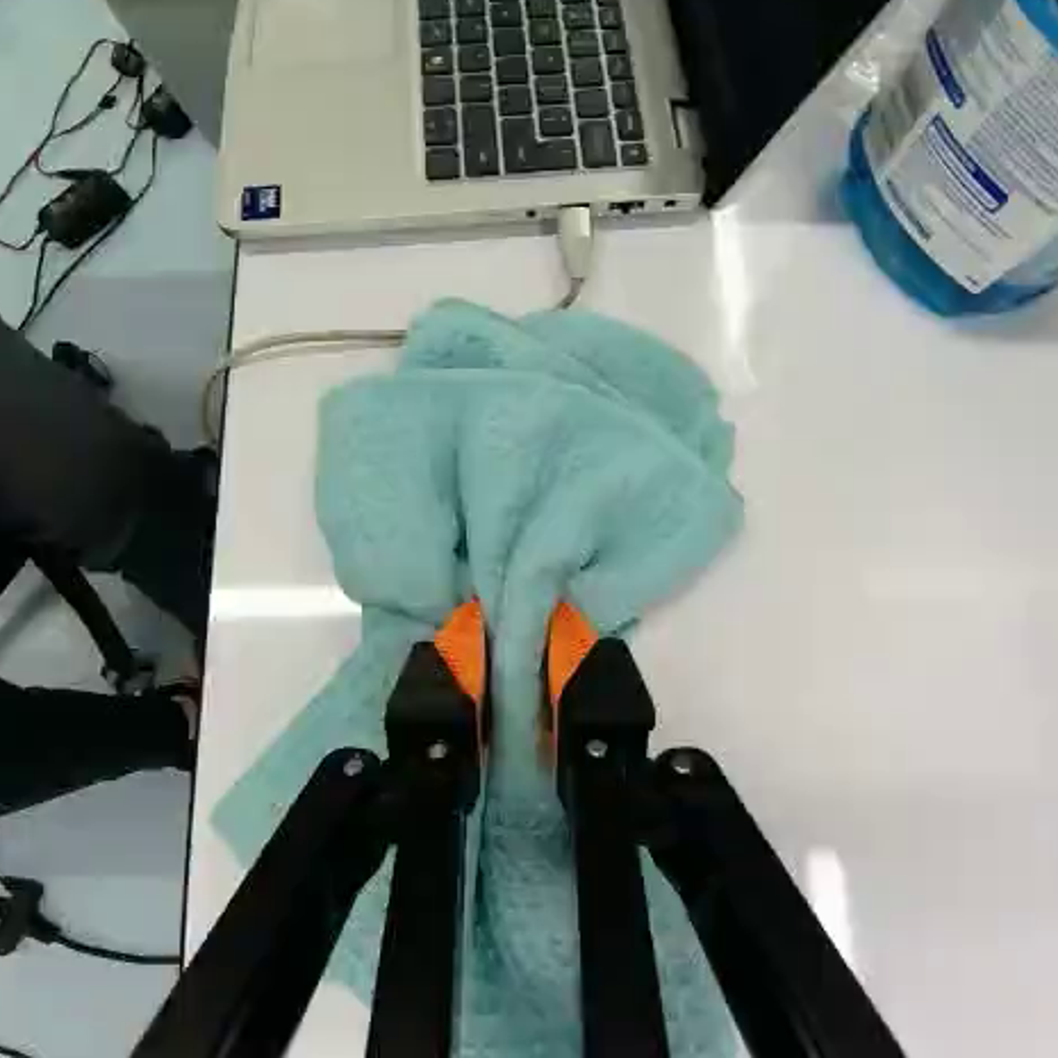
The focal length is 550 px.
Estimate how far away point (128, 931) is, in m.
0.867
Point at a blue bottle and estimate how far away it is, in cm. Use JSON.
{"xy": [1025, 137], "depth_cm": 17.5}
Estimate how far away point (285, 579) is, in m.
0.217
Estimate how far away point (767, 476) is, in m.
0.226
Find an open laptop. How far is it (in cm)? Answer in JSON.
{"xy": [444, 103], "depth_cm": 25.8}
